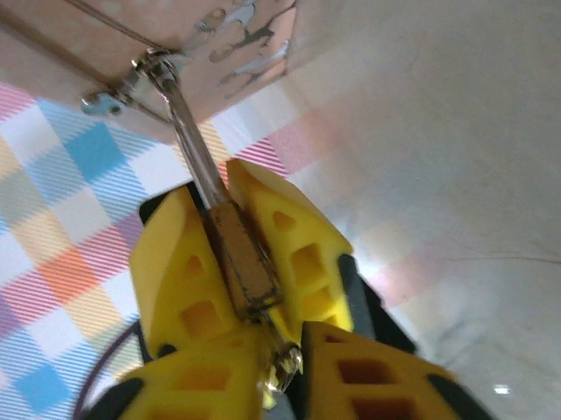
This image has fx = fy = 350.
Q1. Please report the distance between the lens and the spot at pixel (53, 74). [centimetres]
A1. 9 cm.

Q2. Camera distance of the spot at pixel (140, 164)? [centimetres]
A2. 66 cm.

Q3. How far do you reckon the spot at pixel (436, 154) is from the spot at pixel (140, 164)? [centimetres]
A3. 64 cm.

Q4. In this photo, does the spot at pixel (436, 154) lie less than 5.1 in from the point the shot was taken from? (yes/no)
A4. Yes.

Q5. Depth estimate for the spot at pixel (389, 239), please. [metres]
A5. 0.19 m.

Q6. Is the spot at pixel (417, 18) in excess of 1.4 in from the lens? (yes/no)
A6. Yes.

